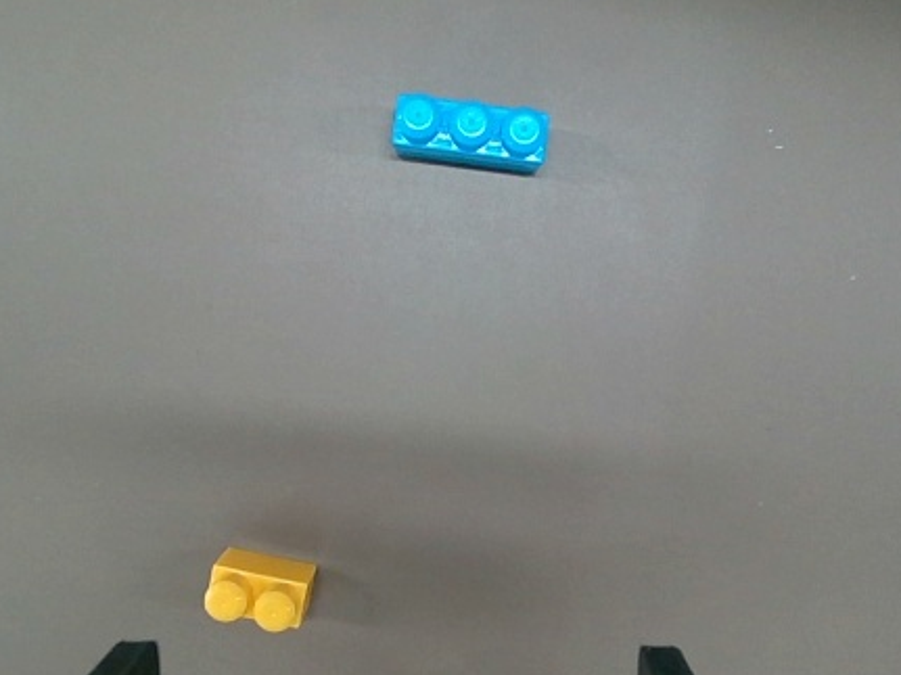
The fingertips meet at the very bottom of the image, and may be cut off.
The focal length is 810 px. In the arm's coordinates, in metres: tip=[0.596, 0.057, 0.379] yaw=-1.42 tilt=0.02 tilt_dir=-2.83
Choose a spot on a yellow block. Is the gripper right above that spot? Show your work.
Yellow block: pixel (262, 592)
Where the gripper would land: (437, 389)
Offset right in the picture ≈ -0.114 m
Offset up in the picture ≈ -0.121 m
Picture right, in the arm's axes = (cos(yaw), sin(yaw)) = (cos(-1.42), sin(-1.42)) = (0.150, -0.989)
Picture up, in the arm's axes = (-sin(yaw), cos(yaw)) = (0.989, 0.150)
Move = offset right × picture right + offset up × picture up = -0.114 × (0.150, -0.989) + (-0.121) × (0.989, 0.150) = (-0.137, 0.095) m
Goal = tip + move = (0.596, 0.057) + (-0.137, 0.095) = (0.459, 0.152) m
Distance to move = √((-0.137)² + 0.095²) = 0.167 m
Lined up (within 0.02 m)? 0.167 ≥ 0.02, so no
